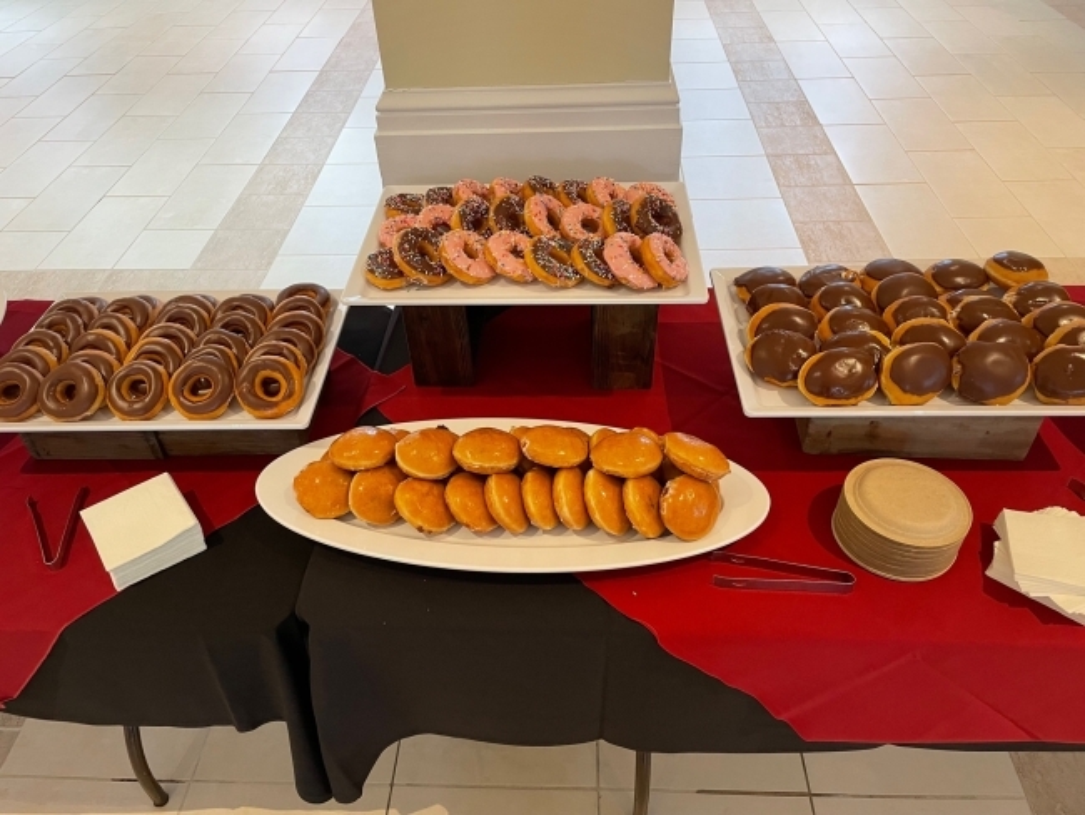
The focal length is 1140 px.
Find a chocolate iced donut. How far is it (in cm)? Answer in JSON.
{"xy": [990, 373], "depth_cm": 135.5}
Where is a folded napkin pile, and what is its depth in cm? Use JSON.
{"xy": [144, 530], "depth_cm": 136.1}
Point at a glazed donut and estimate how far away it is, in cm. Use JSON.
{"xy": [72, 393], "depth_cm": 145.1}
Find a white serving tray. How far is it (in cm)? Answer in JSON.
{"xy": [506, 545], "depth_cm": 133.7}
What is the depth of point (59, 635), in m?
1.320
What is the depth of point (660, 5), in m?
1.722
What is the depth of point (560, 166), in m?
1.834
